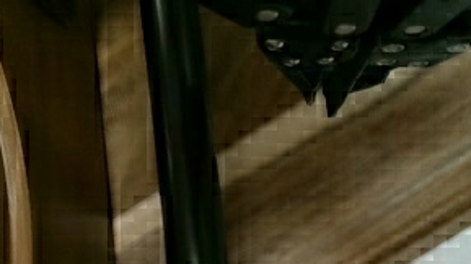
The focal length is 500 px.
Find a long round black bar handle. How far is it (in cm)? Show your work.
Position in the image: (186, 158)
Edge pixels: (162, 198), (219, 192)
Apparent size = √((219 − 162)² + (198 − 192)²) = 57 px
True size ≈ 2.0 cm
Depth = focal length × true size / apparent size = 500 × 2.0 / 57 = 17.5 cm
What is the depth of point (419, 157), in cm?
23.2
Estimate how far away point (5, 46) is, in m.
0.165
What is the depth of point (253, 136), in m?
0.242
